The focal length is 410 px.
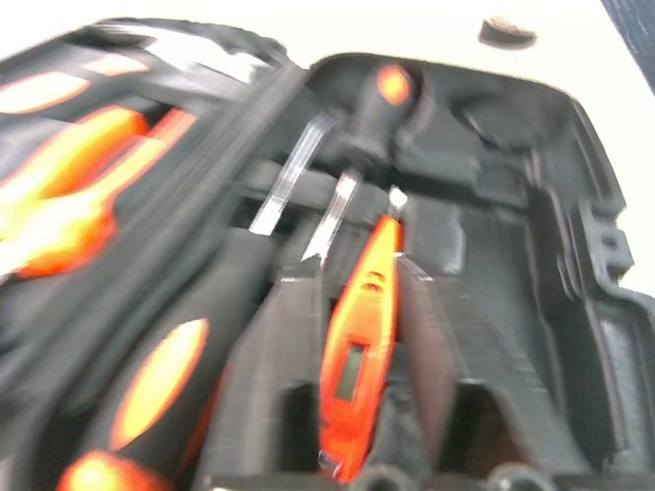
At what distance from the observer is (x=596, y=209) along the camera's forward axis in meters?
0.141

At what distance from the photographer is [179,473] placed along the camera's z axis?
86 millimetres

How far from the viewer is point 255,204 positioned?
5.63 inches

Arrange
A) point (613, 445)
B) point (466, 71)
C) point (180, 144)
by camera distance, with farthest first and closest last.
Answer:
point (466, 71) > point (180, 144) > point (613, 445)

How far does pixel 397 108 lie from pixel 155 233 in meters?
0.125

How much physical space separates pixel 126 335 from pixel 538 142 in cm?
18.6

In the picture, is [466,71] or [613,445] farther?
[466,71]

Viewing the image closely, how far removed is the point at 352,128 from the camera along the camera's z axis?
6.99 inches

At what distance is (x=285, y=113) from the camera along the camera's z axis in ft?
0.585

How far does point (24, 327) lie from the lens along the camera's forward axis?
0.096 meters

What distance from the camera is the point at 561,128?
0.190 m

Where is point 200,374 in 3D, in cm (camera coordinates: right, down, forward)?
(-3.0, 3.0, 9.4)

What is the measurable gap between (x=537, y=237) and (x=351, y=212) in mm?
73

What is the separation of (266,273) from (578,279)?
96mm

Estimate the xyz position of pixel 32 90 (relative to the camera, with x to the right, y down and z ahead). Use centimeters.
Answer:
(-12.3, -6.7, 16.8)

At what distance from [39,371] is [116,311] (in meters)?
0.020

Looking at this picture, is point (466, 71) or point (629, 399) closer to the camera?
point (629, 399)

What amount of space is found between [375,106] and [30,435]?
170mm

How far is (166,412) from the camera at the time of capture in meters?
0.087

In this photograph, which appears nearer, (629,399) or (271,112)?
(629,399)

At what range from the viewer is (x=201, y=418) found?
0.301 feet

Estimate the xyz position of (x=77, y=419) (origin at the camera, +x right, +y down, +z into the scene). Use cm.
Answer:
(-5.4, 3.7, 8.7)

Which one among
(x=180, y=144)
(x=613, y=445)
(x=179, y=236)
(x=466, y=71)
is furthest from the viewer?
(x=466, y=71)
